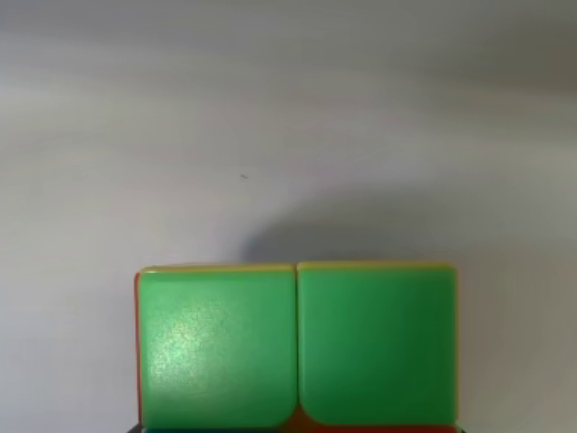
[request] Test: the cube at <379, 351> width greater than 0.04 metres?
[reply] nope
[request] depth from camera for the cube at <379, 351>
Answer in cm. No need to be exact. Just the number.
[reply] 9
